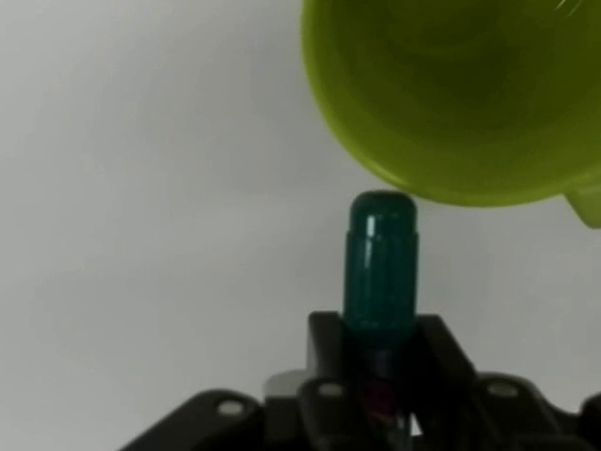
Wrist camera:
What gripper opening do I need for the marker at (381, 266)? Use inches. 0.6 inches
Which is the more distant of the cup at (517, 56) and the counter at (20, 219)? The counter
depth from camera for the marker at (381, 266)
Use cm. 15.6 centimeters
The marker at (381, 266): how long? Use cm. 3.6 centimeters
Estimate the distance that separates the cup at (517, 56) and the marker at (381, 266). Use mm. 111 millimeters
